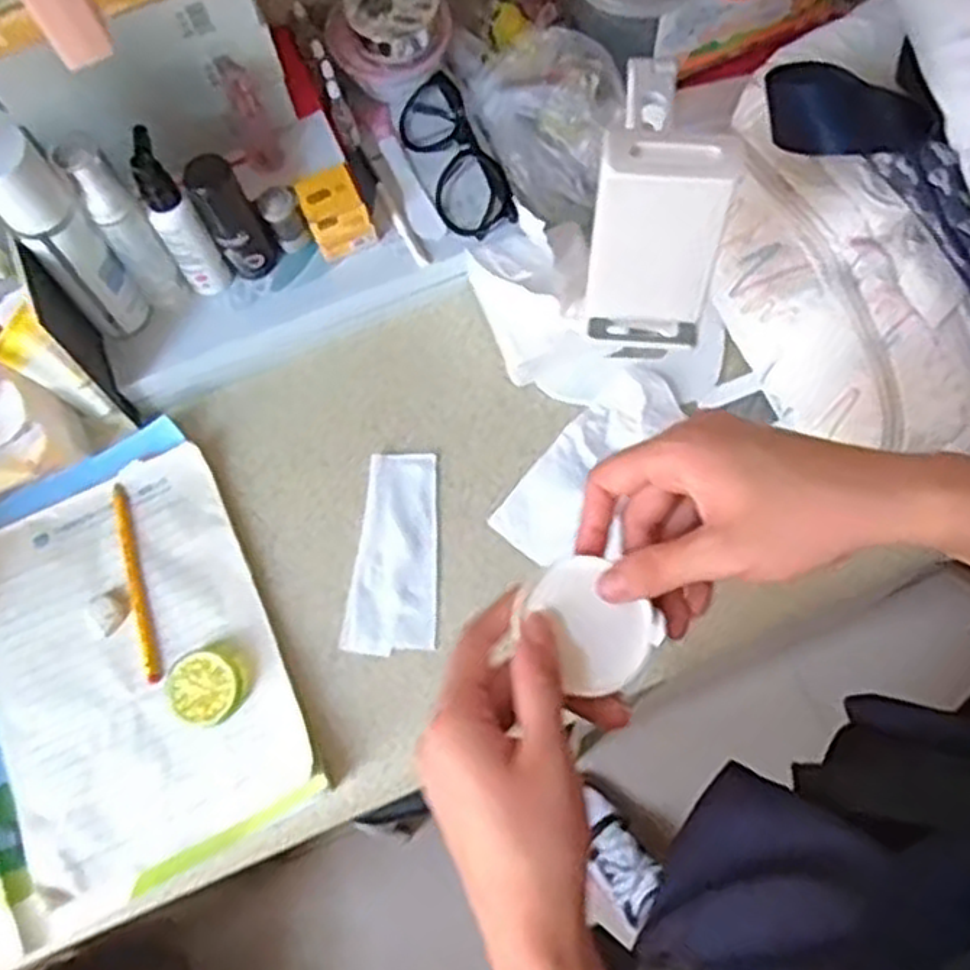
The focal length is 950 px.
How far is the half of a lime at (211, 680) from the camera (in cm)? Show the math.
Endpoints: (163, 685), (248, 685)
Physical size: about 5.5 cm
Size in pixels = 248 - 163 = 85 px
Depth = focal length * physical size / size in pixels = 950 * 5.5 / 85 = 61.5 cm
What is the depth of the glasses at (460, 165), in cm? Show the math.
Endpoints: (415, 89), (491, 230)
Physical size: about 11.9 cm
Size in pixels = sqrt((491 - 415)^2 + (230 - 89)^2) = 160 px
Depth = focal length * physical size / size in pixels = 950 * 11.9 / 160 = 70.7 cm
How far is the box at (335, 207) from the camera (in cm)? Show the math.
Endpoints: (318, 171), (354, 253)
Physical size: about 6.4 cm
Size in pixels = sqrt((354 - 318)^2 + (253 - 171)^2) = 90 px
Depth = focal length * physical size / size in pixels = 950 * 6.4 / 90 = 67.6 cm
